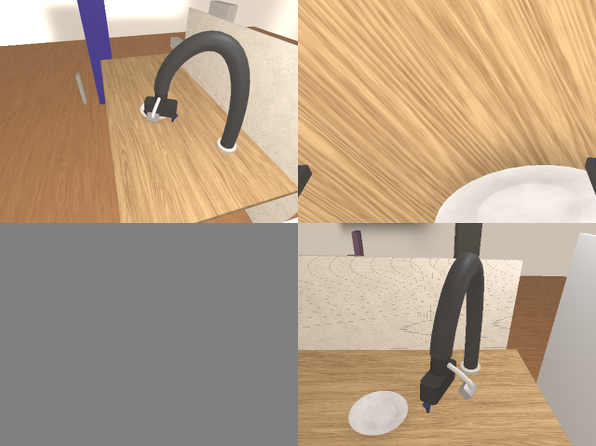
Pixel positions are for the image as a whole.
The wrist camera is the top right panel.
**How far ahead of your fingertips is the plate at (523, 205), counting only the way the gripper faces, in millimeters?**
111 millimeters

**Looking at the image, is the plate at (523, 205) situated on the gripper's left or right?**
right

